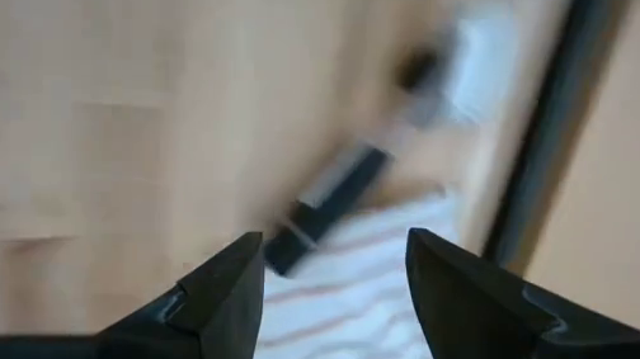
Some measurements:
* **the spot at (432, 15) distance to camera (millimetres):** 299
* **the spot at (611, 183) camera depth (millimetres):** 490
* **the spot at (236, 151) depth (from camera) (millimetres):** 267
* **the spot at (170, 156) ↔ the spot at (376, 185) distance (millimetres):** 160
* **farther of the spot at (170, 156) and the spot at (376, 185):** spot at (376, 185)
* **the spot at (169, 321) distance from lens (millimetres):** 60
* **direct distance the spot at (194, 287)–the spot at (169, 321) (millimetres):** 12
